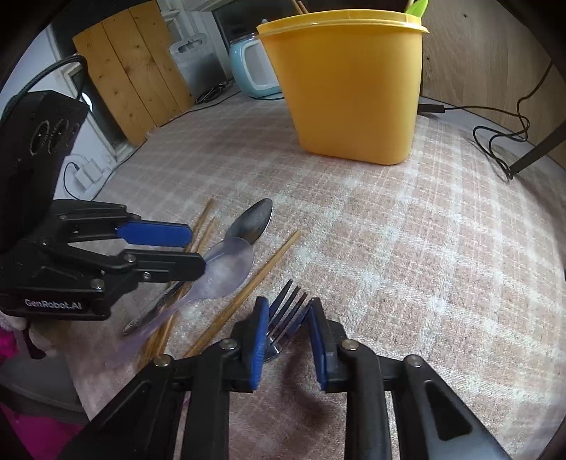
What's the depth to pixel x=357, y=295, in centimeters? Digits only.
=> 12.9
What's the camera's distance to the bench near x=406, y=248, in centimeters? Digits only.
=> 13.7
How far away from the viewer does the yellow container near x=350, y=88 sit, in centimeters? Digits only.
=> 13.3
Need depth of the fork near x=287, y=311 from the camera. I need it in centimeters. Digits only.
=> 13.2
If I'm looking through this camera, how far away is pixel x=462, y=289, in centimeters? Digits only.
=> 10.8
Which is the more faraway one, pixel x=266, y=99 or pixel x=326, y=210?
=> pixel x=266, y=99
